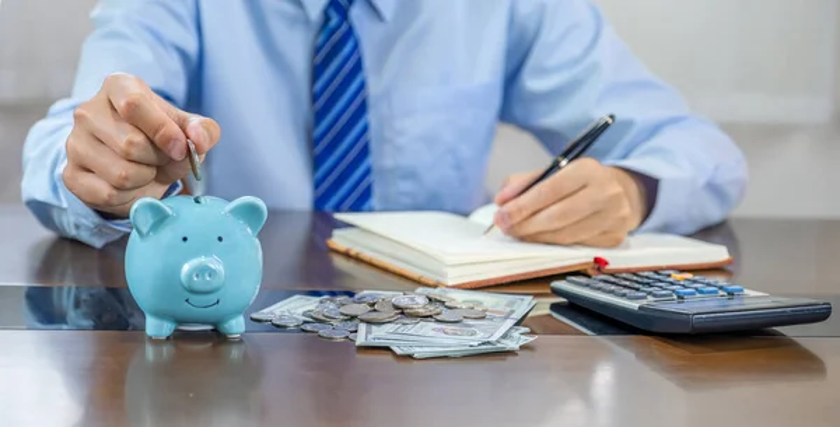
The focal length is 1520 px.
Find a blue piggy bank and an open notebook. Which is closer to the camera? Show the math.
Blue piggy bank: at (195, 262), depth ≈ 83.3 cm
Open notebook: at (496, 251), depth ≈ 104.6 cm
Comparison: 83.3 < 104.6
Closer to the camera: blue piggy bank
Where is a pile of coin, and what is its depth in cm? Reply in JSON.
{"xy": [371, 312], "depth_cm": 88.7}
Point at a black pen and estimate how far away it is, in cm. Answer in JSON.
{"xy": [571, 151], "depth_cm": 120.3}
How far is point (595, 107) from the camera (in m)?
1.528
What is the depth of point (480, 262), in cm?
102.8
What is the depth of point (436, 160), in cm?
156.7
